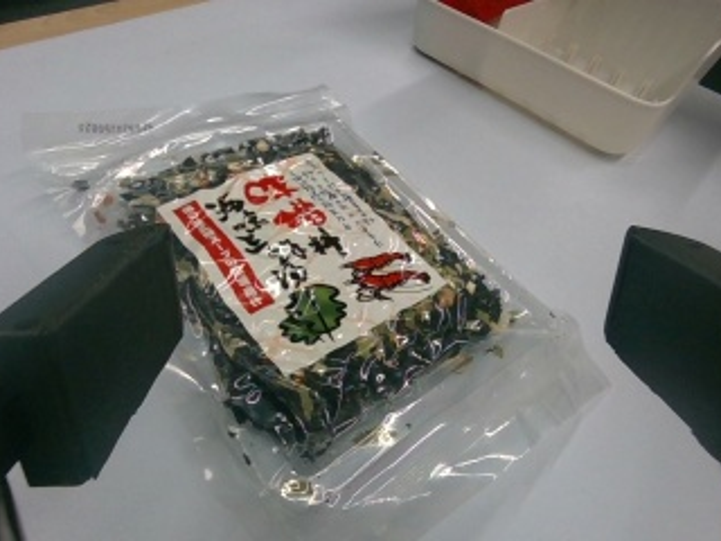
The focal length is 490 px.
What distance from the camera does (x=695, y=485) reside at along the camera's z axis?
21.4 cm

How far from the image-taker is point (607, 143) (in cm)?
36.9

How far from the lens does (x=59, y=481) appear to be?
64 millimetres

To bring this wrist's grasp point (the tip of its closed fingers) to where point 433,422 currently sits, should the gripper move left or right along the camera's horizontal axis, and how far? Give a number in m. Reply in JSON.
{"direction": "right", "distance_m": 0.025}

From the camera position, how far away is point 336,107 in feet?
1.131

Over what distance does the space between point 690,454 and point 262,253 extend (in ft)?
0.727

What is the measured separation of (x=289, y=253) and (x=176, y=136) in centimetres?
11.5

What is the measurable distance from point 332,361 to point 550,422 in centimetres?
10.2

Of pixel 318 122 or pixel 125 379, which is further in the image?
pixel 318 122

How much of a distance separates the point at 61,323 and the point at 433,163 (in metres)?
0.299

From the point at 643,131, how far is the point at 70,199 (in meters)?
0.376

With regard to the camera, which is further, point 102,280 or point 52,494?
point 52,494

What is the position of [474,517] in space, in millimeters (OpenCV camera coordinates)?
(44, 96, 189)

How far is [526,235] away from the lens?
0.302 meters

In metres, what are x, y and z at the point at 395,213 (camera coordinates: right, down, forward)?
(0.020, -0.032, 0.277)

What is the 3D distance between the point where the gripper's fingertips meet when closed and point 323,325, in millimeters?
115

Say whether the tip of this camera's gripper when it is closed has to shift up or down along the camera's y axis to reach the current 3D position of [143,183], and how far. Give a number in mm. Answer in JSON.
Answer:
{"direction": "up", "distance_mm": 42}

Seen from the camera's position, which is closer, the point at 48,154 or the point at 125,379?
the point at 125,379

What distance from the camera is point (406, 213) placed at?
0.280 metres

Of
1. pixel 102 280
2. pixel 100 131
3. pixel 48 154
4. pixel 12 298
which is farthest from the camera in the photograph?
pixel 100 131

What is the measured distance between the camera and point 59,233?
24.5 cm

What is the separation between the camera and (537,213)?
0.319 metres

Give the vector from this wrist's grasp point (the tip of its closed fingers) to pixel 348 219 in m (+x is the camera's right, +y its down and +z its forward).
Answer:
(-0.012, -0.023, 0.157)

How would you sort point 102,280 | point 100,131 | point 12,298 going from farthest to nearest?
point 100,131
point 12,298
point 102,280

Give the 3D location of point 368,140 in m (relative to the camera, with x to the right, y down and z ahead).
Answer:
(0.006, -0.090, 0.340)

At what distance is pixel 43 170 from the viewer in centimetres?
24.8

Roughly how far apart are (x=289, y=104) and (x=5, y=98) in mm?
177
